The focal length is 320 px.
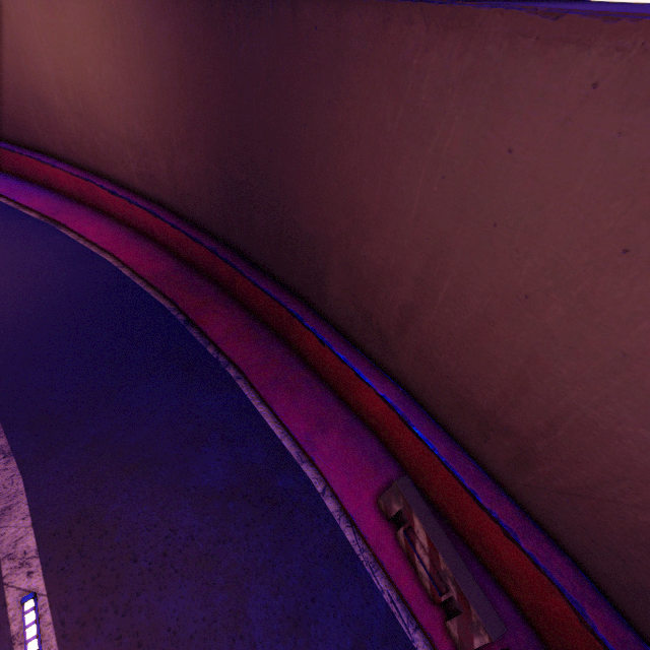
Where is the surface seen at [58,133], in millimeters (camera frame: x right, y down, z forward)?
(-11183, -8031, 13633)

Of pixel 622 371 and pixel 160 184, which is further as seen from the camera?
pixel 160 184

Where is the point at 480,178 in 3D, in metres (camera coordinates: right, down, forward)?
(2.24, -2.11, 4.68)

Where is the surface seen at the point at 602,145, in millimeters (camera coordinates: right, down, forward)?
(3046, -1966, 3564)

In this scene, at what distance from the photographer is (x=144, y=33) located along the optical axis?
8.99 metres

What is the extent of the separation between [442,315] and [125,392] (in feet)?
24.7

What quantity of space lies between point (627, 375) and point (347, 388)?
5.29 meters

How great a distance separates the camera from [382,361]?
7.66 meters

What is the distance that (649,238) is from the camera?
3473 mm

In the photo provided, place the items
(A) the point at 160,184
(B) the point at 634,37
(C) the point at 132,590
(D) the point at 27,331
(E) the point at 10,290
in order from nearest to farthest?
(B) the point at 634,37 < (C) the point at 132,590 < (D) the point at 27,331 < (E) the point at 10,290 < (A) the point at 160,184

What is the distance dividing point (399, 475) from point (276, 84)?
8908 millimetres

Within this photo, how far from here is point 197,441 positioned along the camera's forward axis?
287 inches

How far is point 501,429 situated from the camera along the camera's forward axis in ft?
18.5

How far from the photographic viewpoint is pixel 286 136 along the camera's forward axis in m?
7.33

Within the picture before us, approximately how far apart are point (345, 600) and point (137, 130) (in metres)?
14.5

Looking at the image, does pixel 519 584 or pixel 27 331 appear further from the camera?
pixel 27 331

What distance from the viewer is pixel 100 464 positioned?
21.7ft

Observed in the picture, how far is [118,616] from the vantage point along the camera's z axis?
502 centimetres

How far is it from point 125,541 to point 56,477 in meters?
2.00

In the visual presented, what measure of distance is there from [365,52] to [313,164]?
2.22 metres

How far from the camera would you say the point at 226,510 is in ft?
20.8

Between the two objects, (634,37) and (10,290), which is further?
(10,290)

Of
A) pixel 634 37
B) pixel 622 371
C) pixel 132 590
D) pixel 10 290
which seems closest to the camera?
pixel 634 37
